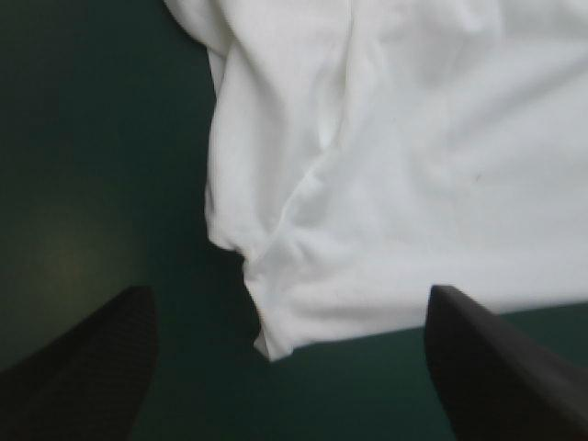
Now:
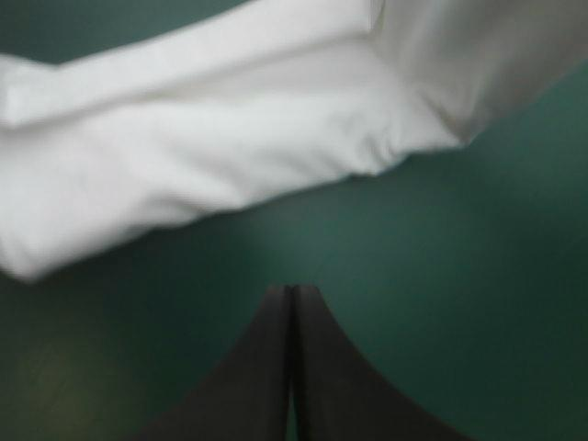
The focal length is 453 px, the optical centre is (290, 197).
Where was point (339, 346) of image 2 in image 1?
on the gripper
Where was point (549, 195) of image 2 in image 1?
out of view
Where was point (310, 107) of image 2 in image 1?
out of view
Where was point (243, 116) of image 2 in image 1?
out of view
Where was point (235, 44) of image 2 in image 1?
out of view
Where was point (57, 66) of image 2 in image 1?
out of view
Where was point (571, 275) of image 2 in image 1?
out of view
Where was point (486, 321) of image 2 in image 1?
out of view
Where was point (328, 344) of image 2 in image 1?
on the gripper
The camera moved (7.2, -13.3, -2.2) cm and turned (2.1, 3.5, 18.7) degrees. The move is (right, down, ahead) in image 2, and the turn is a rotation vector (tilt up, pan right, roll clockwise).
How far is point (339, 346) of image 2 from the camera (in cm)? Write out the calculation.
Same point in image 1: it moves with the camera, so can't triangulate
Estimated depth ~ 8.5 cm
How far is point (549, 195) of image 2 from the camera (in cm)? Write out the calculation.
Same point in image 1: out of view, so can't triangulate
Estimated depth ~ 33.2 cm
